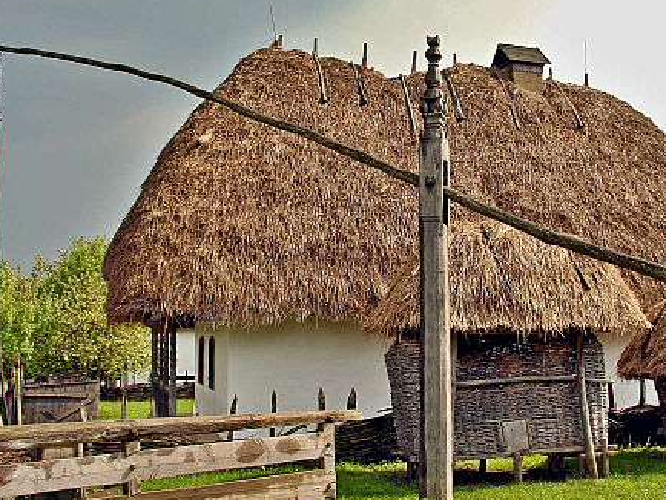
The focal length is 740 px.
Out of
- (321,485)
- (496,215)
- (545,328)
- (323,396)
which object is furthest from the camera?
(323,396)

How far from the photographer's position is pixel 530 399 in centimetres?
987

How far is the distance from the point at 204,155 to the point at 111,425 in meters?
10.4

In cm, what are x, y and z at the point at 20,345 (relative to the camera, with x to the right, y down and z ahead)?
(-760, 233, 1828)

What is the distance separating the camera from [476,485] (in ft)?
33.4

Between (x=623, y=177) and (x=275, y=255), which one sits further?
(x=623, y=177)

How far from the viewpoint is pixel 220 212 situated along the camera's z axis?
13797mm

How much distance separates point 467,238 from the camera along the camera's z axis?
10.3m

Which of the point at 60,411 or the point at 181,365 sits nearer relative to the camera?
the point at 60,411

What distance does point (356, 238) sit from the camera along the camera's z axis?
13906 millimetres

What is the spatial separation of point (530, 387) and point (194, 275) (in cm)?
598

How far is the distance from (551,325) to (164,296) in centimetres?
645

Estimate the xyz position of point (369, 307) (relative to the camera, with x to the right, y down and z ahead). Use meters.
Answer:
(0.64, 1.02, 13.16)

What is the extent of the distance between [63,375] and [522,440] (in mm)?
17397

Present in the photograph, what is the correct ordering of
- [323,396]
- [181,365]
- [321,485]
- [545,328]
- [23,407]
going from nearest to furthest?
[321,485] < [545,328] < [323,396] < [23,407] < [181,365]

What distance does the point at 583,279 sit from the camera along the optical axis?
33.2ft

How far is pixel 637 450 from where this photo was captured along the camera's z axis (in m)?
12.9

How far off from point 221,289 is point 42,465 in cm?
830

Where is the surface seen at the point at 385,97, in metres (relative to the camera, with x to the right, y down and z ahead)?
(1.22, -3.52, 17.01)

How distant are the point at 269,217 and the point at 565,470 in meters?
6.76

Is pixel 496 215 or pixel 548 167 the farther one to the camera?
pixel 548 167

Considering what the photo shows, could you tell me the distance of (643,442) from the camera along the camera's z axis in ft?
43.5

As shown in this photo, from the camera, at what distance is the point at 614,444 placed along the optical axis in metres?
13.3
